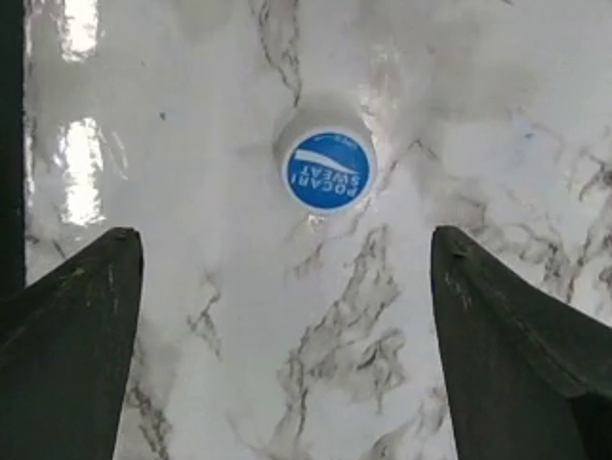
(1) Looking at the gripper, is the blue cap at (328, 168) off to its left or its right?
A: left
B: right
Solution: B
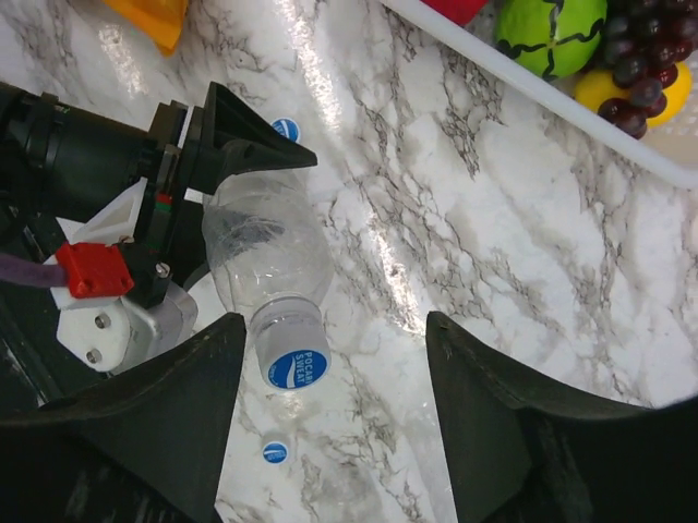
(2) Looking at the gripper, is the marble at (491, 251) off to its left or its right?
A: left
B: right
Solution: B
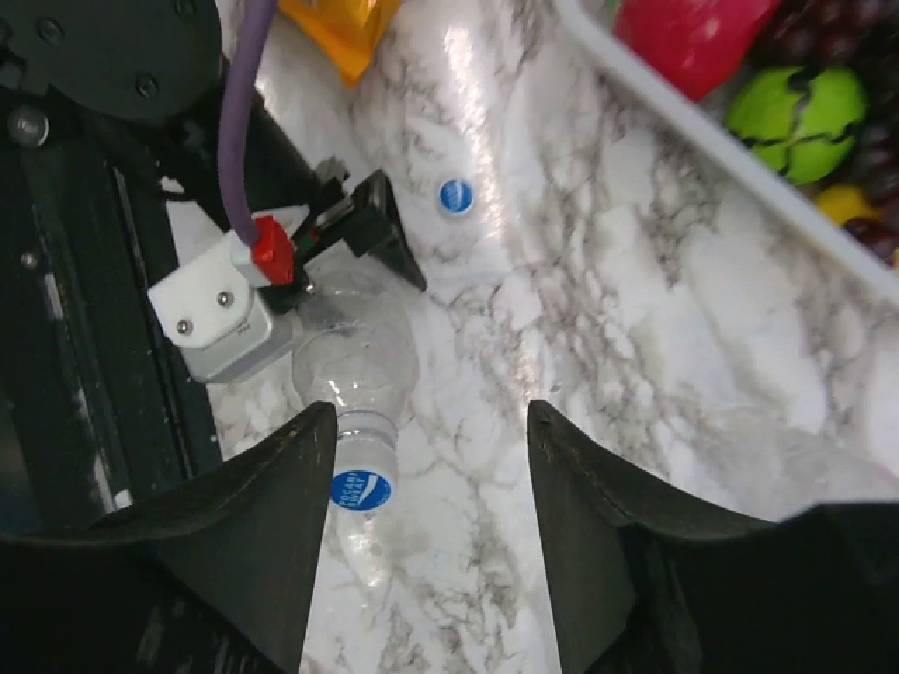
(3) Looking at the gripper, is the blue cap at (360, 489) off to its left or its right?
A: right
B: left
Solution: B
